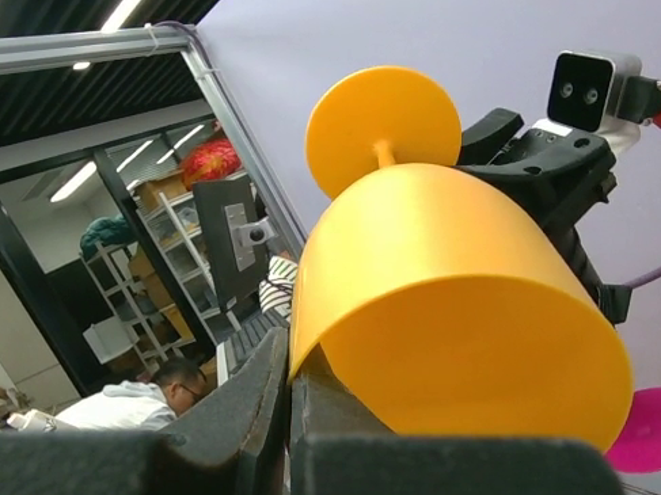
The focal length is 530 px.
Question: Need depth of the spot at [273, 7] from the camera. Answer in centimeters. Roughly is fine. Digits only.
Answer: 80

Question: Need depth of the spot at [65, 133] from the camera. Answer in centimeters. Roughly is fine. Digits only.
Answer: 426

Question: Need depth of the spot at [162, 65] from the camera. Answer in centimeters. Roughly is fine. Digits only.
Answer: 417

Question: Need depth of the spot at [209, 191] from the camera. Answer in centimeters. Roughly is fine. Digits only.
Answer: 87

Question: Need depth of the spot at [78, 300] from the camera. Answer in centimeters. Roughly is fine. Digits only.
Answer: 421

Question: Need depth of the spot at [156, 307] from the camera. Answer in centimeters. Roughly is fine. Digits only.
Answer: 453

